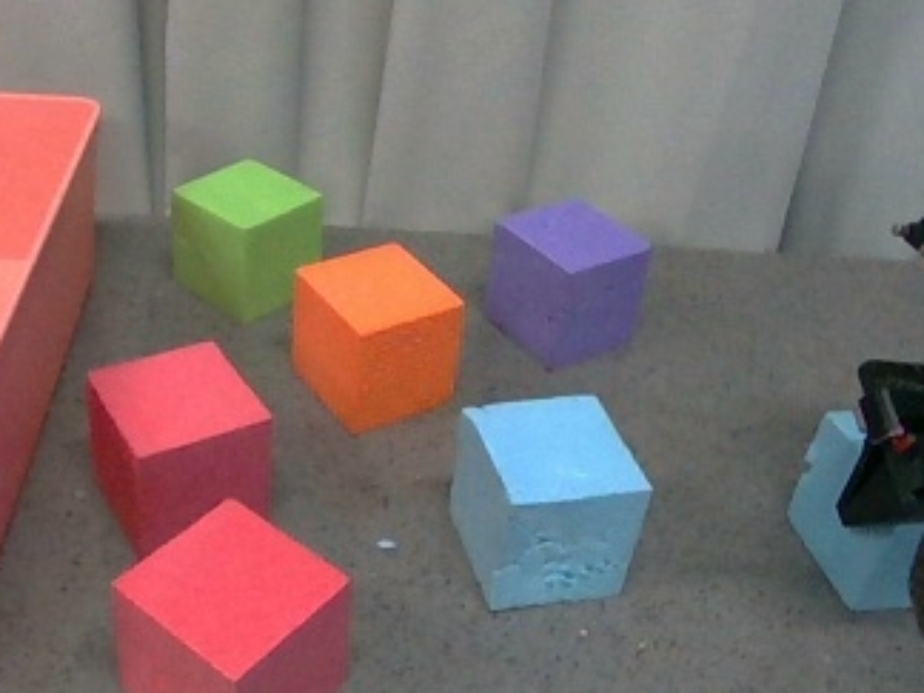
what's the side-to-side gap from the fingers to the smooth block at <232, 617>

Should be 4.0 cm left.

on the wrist cam picture how far up or down is the smooth block at <232, 617> from where the fingers aim

That's 20.2 cm down, gripper frame.

depth from camera for the smooth block at <232, 617>

About 37.6 cm from the camera.

Say whether the red cube at <183, 432> is less than 14 cm from the pincer tips.

no

